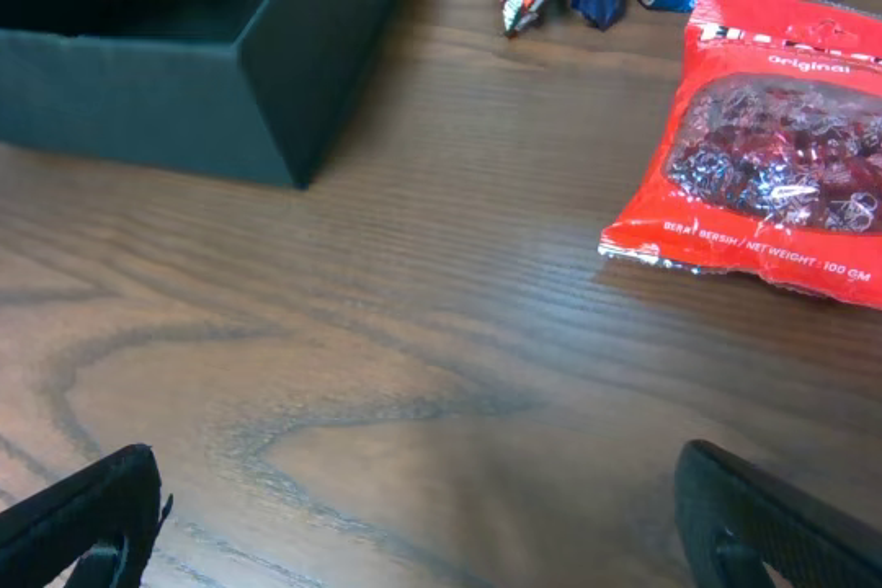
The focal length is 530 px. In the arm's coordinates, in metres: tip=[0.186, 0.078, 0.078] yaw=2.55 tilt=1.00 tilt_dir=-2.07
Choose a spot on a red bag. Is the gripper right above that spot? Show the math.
Red bag: at (784, 195)
Spot straight below the gripper: (451, 548)
Offset right in the image ≈ 0.122 m
Offset up in the image ≈ 0.104 m
Image right, in the arm's axes = (cos(yaw), sin(yaw)) = (cos(2.55), sin(2.55)) = (-0.830, 0.558)
Image up, in the arm's axes = (-sin(yaw), cos(yaw)) = (-0.558, -0.830)
Move = offset right * image right + offset up * image up = 0.122 * (-0.830, 0.558) + 0.104 * (-0.558, -0.830) = (-0.159, -0.018) m
Goal = tip + move = (0.186, 0.078) + (-0.159, -0.018) = (0.027, 0.060) m
Distance to move = sqrt((-0.159)^2 + (-0.018)^2) = 0.160 m
Lined up (within 0.02 m)? 0.160 >= 0.02, so no
